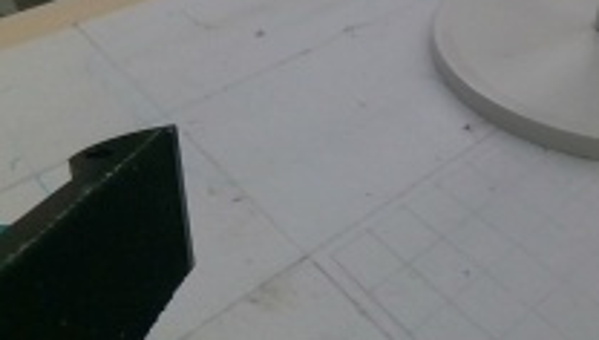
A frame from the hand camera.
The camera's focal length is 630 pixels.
the spot at pixel (370, 231) range from camera: 0.264 m
further back: the spot at pixel (18, 79) or the spot at pixel (223, 243): the spot at pixel (18, 79)
distance from camera to the spot at pixel (208, 24): 0.411 m
distance camera to the spot at pixel (113, 329): 0.080 m
